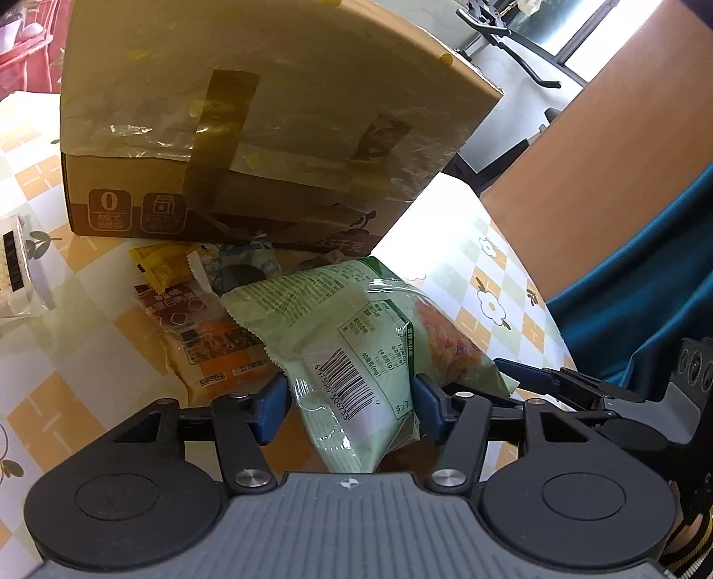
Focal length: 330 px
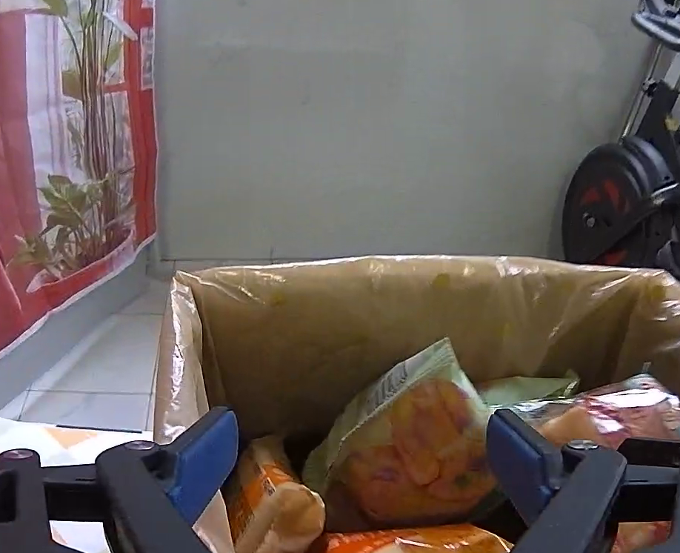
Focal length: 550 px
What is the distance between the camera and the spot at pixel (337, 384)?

About 0.294m.

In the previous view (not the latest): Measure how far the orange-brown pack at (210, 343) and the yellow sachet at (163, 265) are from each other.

About 0.066m.

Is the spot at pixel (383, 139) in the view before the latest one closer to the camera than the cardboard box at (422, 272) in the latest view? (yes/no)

Yes.

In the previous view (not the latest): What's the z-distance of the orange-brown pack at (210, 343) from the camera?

About 0.183m.

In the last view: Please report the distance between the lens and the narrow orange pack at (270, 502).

About 0.197m.

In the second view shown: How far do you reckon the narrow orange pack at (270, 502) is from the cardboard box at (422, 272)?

About 0.147m.

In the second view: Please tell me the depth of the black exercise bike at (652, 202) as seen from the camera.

About 1.182m.

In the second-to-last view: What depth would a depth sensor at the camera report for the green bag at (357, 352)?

About 0.124m.

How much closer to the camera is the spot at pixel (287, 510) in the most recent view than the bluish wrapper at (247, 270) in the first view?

0.032m.

